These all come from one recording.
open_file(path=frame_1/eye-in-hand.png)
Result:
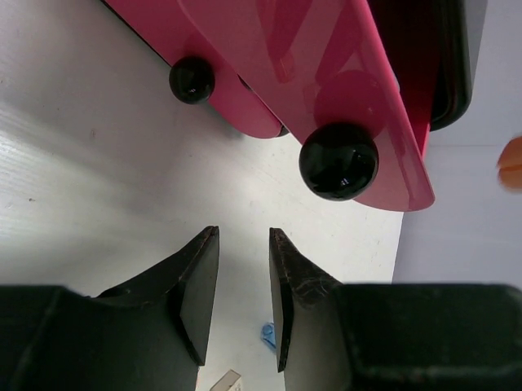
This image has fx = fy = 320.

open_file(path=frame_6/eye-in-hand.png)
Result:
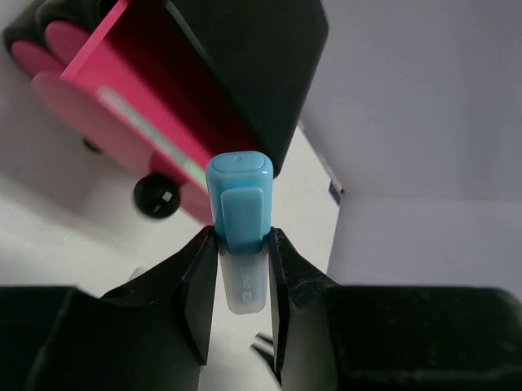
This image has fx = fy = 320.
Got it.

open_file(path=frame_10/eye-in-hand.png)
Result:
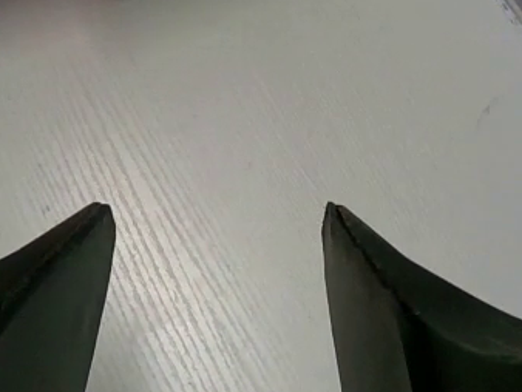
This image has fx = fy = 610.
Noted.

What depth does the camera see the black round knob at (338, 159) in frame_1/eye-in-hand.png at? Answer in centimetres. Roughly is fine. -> Approximately 11 cm.
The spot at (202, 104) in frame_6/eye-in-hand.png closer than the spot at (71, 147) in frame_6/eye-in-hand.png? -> Yes.
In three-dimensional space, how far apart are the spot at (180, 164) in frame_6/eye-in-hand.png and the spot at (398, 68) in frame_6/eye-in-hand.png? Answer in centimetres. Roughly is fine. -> Approximately 49 cm.
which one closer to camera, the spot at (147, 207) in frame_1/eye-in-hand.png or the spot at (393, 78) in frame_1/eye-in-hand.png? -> The spot at (393, 78) in frame_1/eye-in-hand.png.
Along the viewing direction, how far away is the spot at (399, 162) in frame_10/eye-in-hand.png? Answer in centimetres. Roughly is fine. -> Approximately 39 cm.
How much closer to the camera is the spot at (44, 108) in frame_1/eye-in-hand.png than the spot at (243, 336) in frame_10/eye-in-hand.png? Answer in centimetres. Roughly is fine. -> 15 cm.
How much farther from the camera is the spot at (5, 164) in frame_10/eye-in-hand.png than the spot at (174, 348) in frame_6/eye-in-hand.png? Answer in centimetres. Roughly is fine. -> 25 cm.
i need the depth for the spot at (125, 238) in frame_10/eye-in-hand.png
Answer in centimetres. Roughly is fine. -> Approximately 33 cm.
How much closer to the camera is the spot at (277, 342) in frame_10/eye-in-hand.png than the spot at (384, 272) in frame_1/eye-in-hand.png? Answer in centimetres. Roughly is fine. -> 40 cm.
